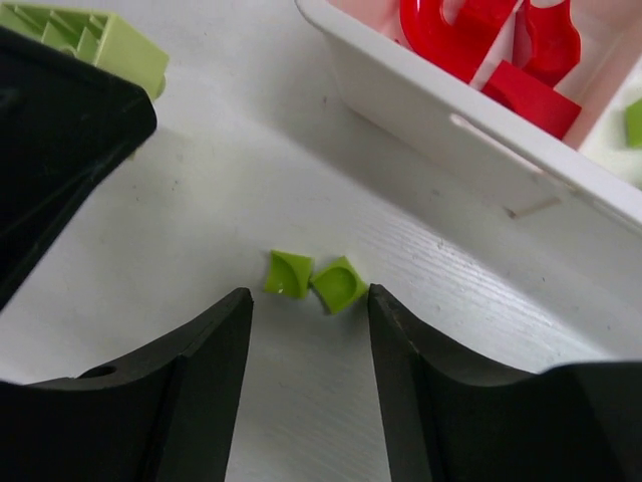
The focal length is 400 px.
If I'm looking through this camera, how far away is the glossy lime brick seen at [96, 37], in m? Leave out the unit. 0.10
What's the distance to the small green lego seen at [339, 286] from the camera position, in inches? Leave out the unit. 6
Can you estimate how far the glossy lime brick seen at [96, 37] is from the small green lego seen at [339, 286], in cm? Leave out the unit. 11
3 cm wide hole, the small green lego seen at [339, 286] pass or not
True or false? True.
